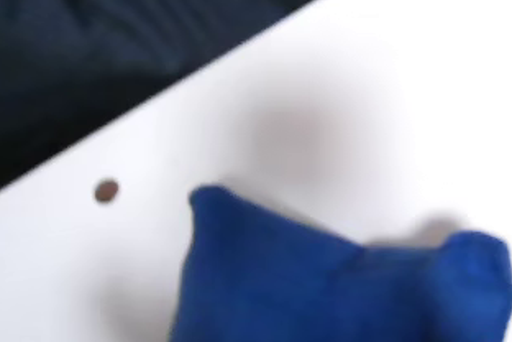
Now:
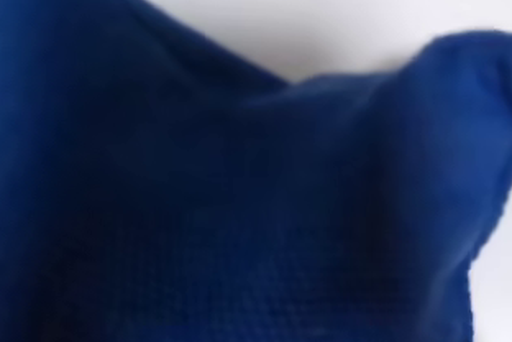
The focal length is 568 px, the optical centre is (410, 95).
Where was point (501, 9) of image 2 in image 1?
[500, 178]
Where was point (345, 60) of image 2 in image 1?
[396, 224]
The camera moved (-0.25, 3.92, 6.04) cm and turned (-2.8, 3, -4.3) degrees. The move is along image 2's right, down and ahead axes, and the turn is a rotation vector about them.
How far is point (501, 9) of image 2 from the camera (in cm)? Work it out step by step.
In image 1: (500, 178)
Lens distortion: small
Without the rotation = (500, 178) rotated by (2.8, -3, 4.3) degrees = (464, 155)
Disparity in y = 155 - 9 = 146 px
Pixels from centre = 155 - 95 = 60 px
Depth = (focal length * move down - pixels from centre * move ahead) / disparity = (568 * 3.92 - 60 * 6.04) / 146 = (2226.56 - 362.4) / 146 = 1864.16 / 146 = 12.8 cm
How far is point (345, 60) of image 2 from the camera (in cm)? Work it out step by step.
In image 1: (396, 224)
Lens distortion: small
Without the rotation = (396, 224) rotated by (2.8, -3, 4.3) degrees = (358, 193)
Disparity in y = 193 - 60 = 133 px
Pixels from centre = 193 - 95 = 98 px
Depth = (focal length * move down - pixels from centre * move ahead) / disparity = (568 * 3.92 - 98 * 6.04) / 133 = (2226.56 - 591.92) / 133 = 1634.64 / 133 = 12.3 cm
